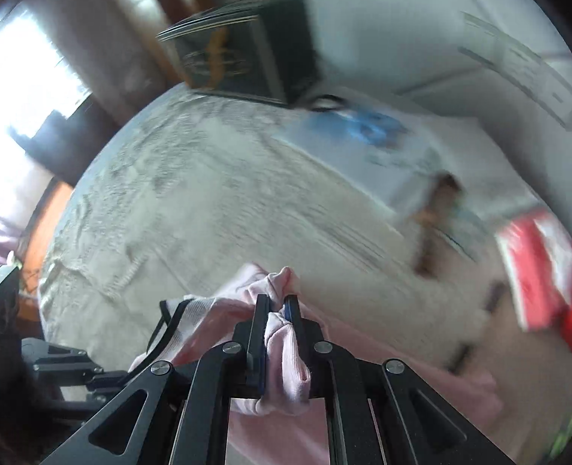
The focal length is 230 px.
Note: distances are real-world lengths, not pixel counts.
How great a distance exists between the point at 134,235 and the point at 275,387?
0.316 meters

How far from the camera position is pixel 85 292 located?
0.913ft

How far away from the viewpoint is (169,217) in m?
0.290

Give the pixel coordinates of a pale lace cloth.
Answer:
[207,210]

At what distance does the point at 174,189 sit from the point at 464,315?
0.397 meters

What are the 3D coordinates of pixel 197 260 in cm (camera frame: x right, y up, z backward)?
(-10.3, -3.2, -25.6)

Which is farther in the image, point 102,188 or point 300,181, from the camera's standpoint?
point 102,188

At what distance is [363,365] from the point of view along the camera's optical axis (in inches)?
2.76

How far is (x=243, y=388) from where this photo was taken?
0.211 ft

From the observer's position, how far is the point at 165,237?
27.9 centimetres

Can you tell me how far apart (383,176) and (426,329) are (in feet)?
0.562

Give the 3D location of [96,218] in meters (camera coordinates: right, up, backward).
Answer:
(-0.365, 0.030, -0.338)

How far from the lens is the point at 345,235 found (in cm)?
23.2

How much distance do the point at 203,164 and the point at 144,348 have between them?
0.266 m

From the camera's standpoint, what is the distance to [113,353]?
0.228 metres

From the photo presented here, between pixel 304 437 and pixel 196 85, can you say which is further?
pixel 196 85

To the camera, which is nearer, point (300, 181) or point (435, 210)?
point (435, 210)

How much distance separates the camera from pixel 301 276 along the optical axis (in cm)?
22.5
